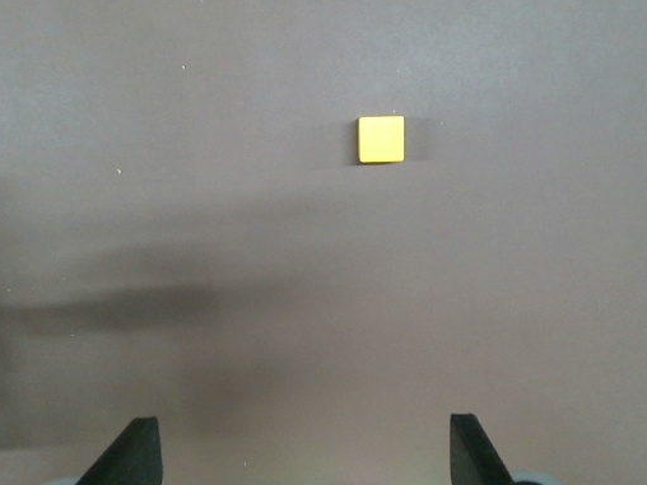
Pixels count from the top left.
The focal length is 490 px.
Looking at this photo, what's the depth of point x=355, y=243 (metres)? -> 0.626 metres.
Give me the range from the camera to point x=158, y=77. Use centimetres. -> 59.2 centimetres.
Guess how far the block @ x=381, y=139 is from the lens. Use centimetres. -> 57.5 centimetres.
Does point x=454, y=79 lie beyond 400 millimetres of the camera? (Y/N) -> Y.
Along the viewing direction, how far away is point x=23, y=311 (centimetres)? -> 67.3 centimetres.
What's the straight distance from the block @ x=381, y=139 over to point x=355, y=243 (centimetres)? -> 13.5 centimetres.
